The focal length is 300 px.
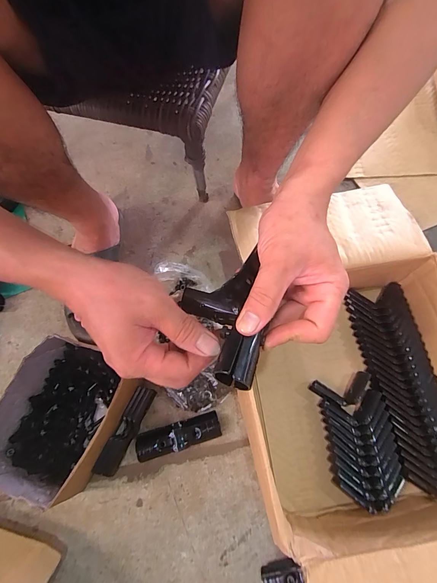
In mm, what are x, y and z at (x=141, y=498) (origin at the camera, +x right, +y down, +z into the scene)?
(-116, 312, 449)

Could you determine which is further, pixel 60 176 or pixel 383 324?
pixel 383 324

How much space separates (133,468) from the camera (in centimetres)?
46.4

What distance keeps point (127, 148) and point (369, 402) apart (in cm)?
69.9

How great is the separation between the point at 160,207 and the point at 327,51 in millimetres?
430

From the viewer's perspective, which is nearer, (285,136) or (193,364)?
(193,364)

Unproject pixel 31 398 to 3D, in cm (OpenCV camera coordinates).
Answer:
(-29.6, 16.8, 47.2)

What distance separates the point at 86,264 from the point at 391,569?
40.9 cm

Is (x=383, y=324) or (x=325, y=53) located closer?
(x=325, y=53)

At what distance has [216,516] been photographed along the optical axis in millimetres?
437

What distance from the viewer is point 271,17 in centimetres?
23.2

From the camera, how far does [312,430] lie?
0.461m

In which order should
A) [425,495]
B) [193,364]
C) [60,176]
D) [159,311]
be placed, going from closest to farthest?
1. [159,311]
2. [193,364]
3. [60,176]
4. [425,495]

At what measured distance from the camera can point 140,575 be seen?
16.53 inches

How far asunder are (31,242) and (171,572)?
0.478m

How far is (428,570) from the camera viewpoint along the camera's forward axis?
11.58 inches

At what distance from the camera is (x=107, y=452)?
0.445 metres

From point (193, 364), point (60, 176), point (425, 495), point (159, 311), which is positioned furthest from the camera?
point (425, 495)

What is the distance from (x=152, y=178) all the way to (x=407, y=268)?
1.701 ft

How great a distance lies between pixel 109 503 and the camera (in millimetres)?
449

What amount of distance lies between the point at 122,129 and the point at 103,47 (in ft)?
1.300

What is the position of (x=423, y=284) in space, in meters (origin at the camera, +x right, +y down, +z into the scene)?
(0.307, -0.011, 0.448)

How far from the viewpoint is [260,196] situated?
0.493 m
